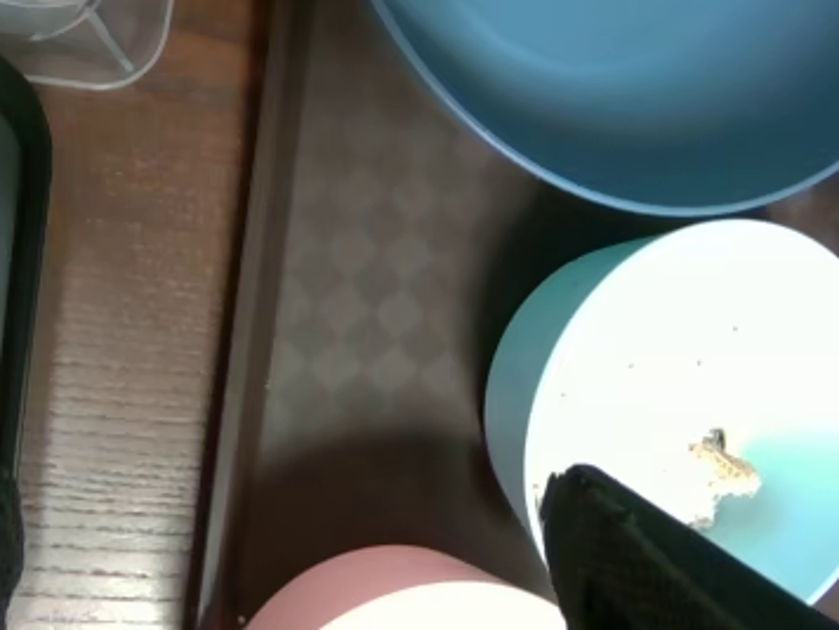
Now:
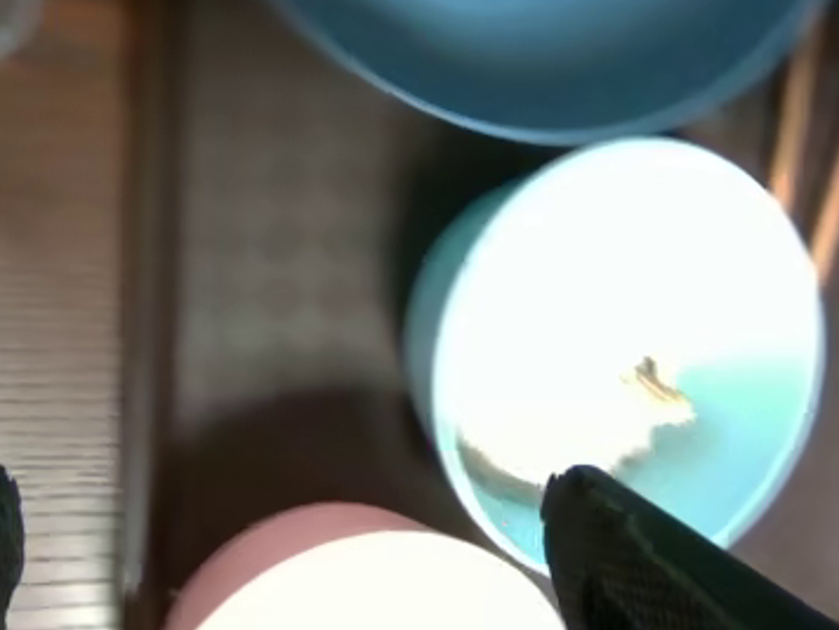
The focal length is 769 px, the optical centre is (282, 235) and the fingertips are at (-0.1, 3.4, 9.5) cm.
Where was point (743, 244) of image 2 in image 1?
[828, 329]
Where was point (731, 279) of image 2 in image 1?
[813, 357]
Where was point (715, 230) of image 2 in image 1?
[801, 309]
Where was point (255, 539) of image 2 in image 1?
[327, 576]
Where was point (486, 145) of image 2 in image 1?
[582, 209]
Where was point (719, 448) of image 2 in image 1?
[786, 526]
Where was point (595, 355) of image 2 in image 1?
[667, 421]
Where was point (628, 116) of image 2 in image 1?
[728, 193]
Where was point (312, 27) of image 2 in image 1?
[425, 73]
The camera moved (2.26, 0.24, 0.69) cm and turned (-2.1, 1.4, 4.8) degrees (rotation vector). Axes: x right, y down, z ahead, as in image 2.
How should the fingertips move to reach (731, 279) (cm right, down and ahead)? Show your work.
In image 1: (813, 357)
Lens distortion: small
Without the rotation = (813, 357) rotated by (2.1, -1.4, -4.8) degrees = (791, 283)
Parallax in x = 791 - 731 = 60 px
Pixels from centre = 791 - 282 = 509 px
Depth = (focal length · move right - pixels from centre · move ahead) / parallax = (769 · 2.26 - 509 · 0.69) / 60 = (1737.94 - 351.21) / 60 = 1386.73 / 60 = 23.1 cm
Right of the camera ≈ 13.6 cm
Down from the camera ≈ 1.4 cm
Offset = (right, down, depth) - fingertips = (13.6, 1.4, 23.1) - (-0.1, 3.4, 9.5) = (13.7, -2.0, 13.6) cm
Between the fingers? no
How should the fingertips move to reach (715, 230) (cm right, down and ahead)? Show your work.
In image 1: (801, 309)
Lens distortion: small
Without the rotation = (801, 309) rotated by (2.1, -1.4, -4.8) degrees = (776, 238)
Parallax in x = 776 - 715 = 61 px
Pixels from centre = 776 - 282 = 494 px
Depth = (focal length · move right - pixels from centre · move ahead) / parallax = (769 · 2.26 - 494 · 0.69) / 61 = (1737.94 - 340.86) / 61 = 1397.08 / 61 = 22.9 cm
Right of the camera ≈ 13.0 cm
Down from the camera ≈ -0.2 cm
Offset = (right, down, depth) - fingertips = (13.0, -0.2, 22.9) - (-0.1, 3.4, 9.5) = (13.1, -3.6, 13.4) cm
Between the fingers? no
